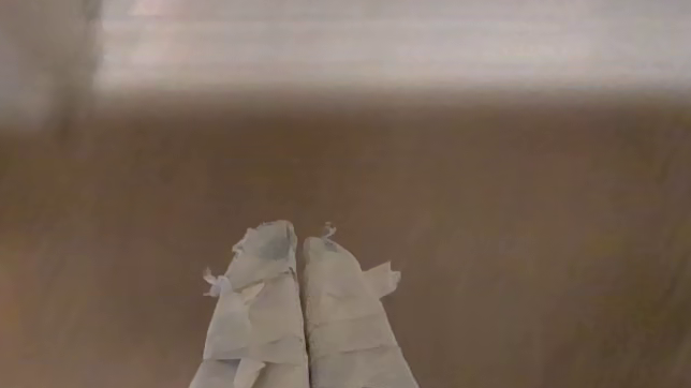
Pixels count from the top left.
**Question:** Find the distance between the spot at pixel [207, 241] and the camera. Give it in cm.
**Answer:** Approximately 60.9 cm.

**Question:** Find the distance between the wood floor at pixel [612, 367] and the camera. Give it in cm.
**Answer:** Approximately 66.9 cm.

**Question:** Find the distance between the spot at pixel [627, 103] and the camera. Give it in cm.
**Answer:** Approximately 69.6 cm.

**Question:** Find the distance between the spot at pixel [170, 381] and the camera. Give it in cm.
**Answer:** Approximately 58.9 cm.

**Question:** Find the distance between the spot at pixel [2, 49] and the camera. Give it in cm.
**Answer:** Approximately 41.0 cm.

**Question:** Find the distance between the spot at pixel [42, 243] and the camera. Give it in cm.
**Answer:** Approximately 58.0 cm.

